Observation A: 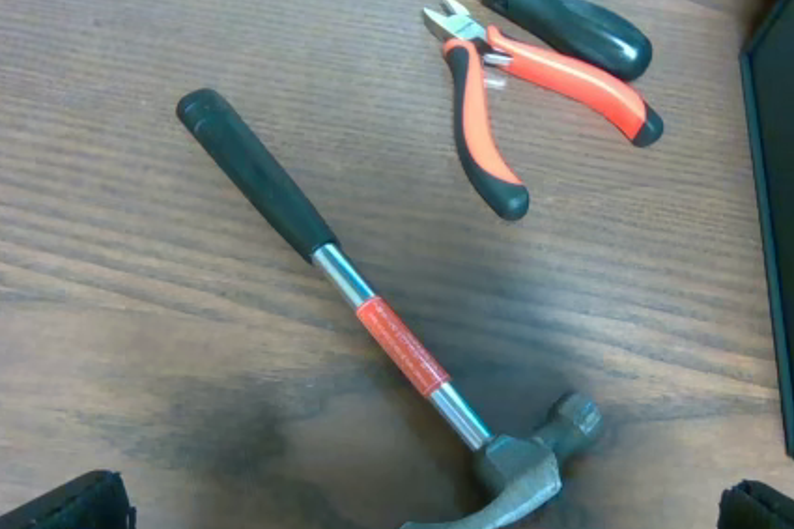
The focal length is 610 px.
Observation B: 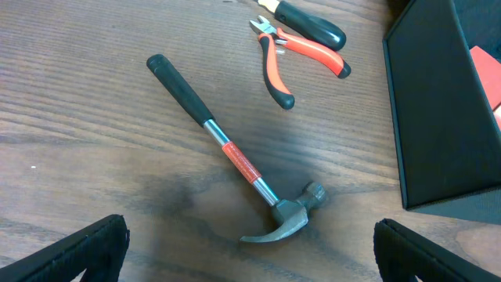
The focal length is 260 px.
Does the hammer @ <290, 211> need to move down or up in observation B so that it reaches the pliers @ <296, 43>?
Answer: up
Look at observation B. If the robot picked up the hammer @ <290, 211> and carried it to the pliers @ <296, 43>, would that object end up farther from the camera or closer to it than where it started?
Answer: farther
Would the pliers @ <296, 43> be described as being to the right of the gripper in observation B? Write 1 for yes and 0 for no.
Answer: 1
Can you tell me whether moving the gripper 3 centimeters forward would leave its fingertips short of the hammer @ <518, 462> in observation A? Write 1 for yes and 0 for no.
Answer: 1
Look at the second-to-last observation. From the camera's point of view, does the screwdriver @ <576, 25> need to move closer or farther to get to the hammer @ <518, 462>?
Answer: closer
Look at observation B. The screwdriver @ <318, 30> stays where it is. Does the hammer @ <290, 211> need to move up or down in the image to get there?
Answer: up
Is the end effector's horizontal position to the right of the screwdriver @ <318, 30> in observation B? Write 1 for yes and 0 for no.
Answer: 0
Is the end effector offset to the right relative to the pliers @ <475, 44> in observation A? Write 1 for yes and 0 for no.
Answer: 0
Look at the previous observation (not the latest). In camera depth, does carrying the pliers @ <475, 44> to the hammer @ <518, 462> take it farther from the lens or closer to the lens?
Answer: closer
